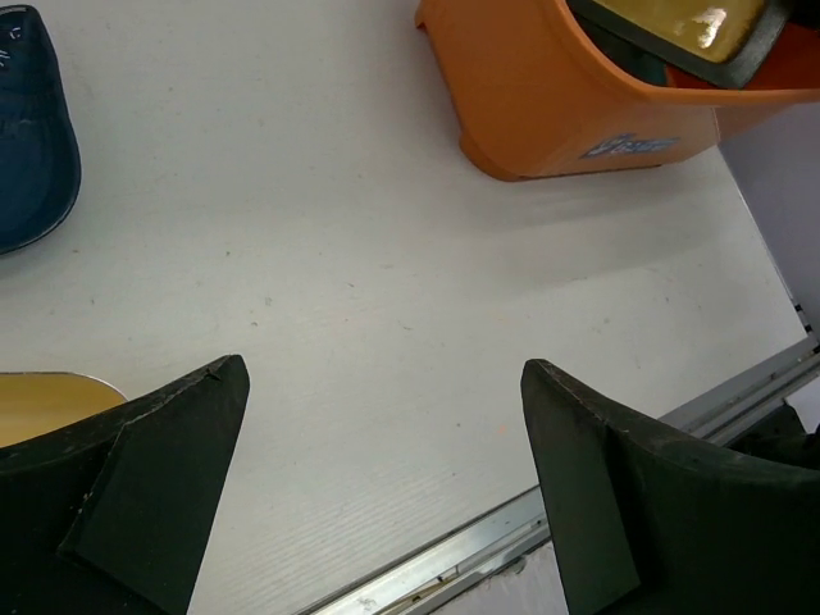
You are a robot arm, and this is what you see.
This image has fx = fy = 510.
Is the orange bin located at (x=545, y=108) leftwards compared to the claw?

No.

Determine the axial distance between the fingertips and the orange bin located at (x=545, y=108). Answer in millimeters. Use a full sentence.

Looking down the gripper's axis, the fingertips are behind the orange bin located at (x=545, y=108) by 282 millimeters.

